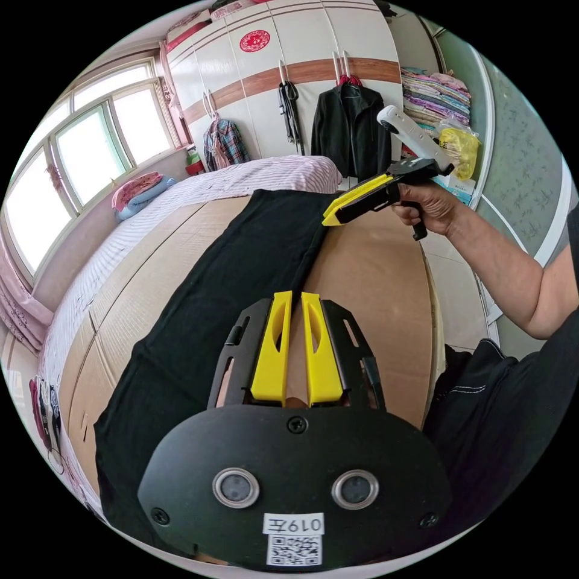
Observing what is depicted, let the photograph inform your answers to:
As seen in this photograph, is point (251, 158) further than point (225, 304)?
Yes

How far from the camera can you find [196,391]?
253mm

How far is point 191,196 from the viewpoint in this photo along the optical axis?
1146 millimetres

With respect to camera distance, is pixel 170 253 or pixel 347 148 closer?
pixel 170 253

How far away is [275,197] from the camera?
2.050 ft

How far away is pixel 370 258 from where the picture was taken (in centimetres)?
39.6

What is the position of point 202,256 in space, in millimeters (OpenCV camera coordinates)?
(-267, -117, 469)

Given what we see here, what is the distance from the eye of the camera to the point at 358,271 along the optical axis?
379 mm

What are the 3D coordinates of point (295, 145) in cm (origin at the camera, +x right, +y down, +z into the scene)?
(6.3, -212.0, 185.8)

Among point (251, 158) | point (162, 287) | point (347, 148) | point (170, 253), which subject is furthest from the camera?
point (251, 158)

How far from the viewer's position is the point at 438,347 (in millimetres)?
247

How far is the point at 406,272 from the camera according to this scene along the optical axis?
355mm

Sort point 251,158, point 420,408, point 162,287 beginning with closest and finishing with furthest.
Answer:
point 420,408
point 162,287
point 251,158

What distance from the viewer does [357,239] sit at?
44.0 centimetres

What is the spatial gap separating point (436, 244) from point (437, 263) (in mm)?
352

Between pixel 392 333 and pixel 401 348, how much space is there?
0.116 ft

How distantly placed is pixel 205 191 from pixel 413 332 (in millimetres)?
1520

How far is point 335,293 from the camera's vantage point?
35.3 cm

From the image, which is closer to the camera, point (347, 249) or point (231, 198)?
point (347, 249)

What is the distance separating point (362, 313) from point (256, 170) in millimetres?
1350

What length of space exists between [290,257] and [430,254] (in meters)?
1.856

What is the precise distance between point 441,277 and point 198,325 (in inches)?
75.43

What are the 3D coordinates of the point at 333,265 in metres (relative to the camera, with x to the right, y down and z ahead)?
(0.103, -0.072, 0.400)
